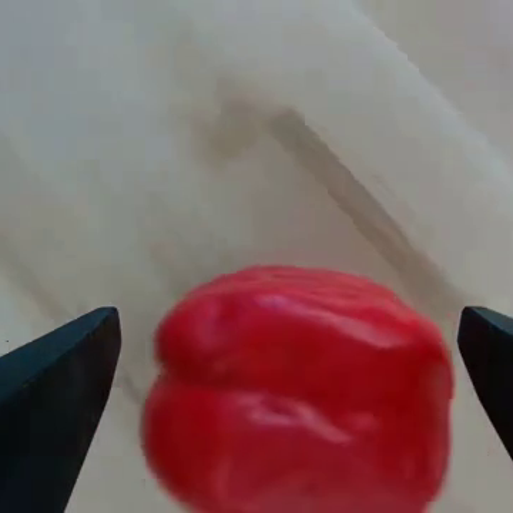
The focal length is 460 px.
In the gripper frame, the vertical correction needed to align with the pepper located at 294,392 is 2.5 centimeters down.
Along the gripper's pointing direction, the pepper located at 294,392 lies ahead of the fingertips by 1.1 centimeters.
